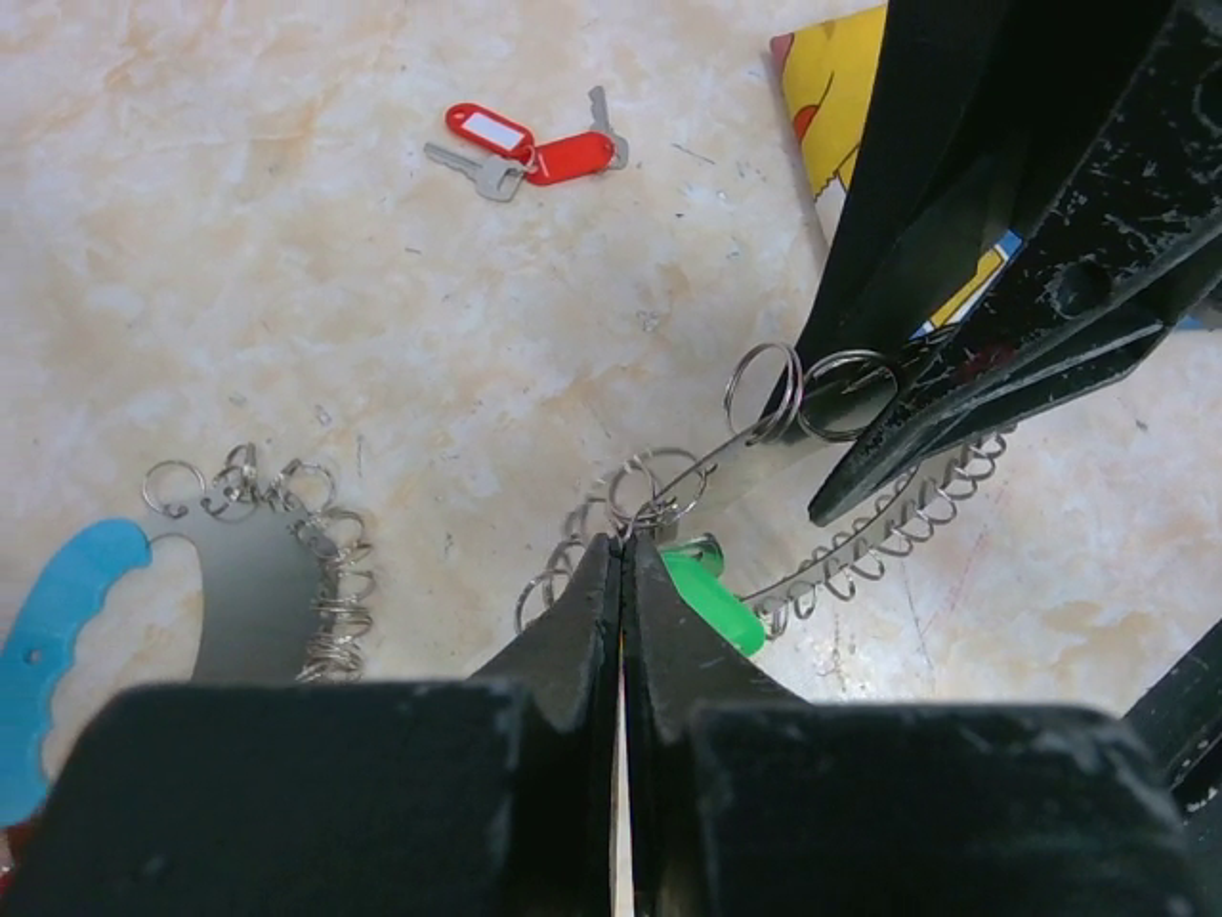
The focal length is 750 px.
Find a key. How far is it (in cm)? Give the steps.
Location: (499, 176)
Endpoints: (427, 155), (518, 186)
Apparent size = √((518 − 427)² + (186 − 155)²) = 96 px
True size ≈ 4.9 cm
Distance = focal length × true size / apparent size = 750 × 4.9 / 96 = 38.3 cm
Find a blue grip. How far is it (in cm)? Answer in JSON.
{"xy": [73, 583], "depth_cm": 29.5}
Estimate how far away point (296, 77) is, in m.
0.38
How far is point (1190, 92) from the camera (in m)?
0.09
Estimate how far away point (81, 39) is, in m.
0.38
